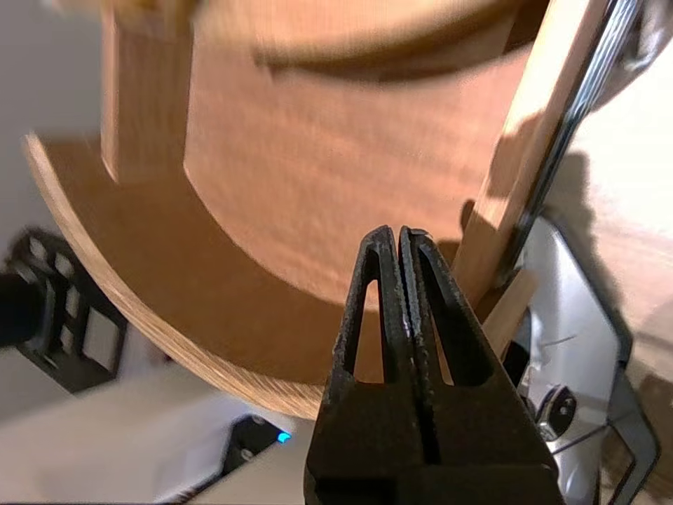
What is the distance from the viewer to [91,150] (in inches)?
12.85

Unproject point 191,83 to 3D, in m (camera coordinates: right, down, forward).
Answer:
(-0.110, -0.129, 0.345)

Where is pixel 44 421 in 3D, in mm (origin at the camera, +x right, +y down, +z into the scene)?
(-156, 91, 243)

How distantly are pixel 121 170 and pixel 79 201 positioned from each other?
4.1 centimetres

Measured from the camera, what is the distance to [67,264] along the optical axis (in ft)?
1.60

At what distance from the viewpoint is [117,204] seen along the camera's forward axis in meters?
0.32

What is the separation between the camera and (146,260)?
0.31 m

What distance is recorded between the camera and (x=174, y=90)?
0.34 meters

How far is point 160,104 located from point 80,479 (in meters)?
0.25

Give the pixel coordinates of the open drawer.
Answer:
(316,182)

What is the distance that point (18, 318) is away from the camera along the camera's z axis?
1.562 feet

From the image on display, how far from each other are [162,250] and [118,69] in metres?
0.12

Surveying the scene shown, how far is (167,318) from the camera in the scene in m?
0.27

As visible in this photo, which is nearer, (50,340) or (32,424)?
(32,424)

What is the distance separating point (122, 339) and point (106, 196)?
18.2 cm

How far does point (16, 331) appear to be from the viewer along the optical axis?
0.48 meters
